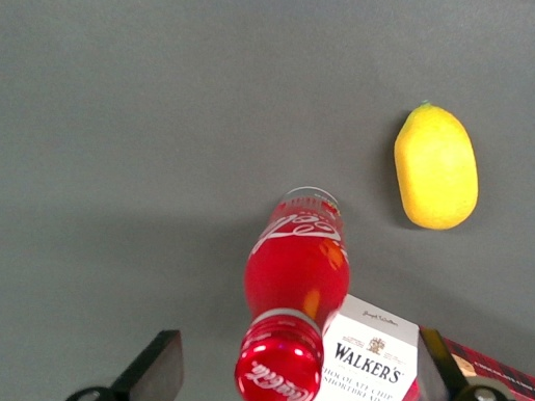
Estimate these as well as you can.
sideways move to the smooth yellow lemon near column 436, row 167 = Right by 8.1 cm.
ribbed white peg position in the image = Not visible.
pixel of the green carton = Not in frame.
coke bottle position in the image = column 291, row 298
